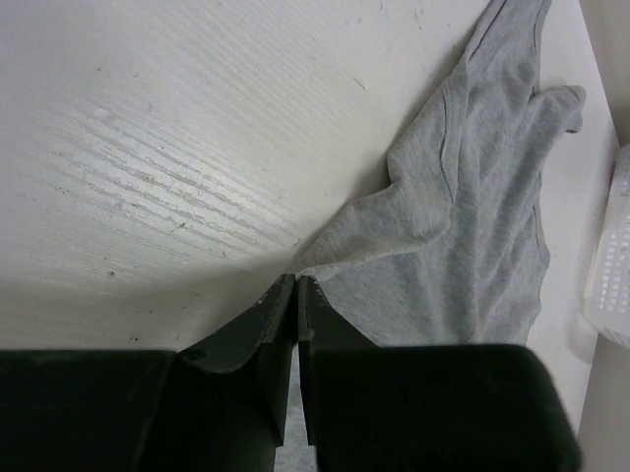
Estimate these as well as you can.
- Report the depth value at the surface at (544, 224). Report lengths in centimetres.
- About 39.8 centimetres.
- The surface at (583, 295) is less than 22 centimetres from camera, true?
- Nope
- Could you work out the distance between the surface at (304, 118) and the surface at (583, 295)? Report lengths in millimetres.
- That's roughly 564 millimetres.
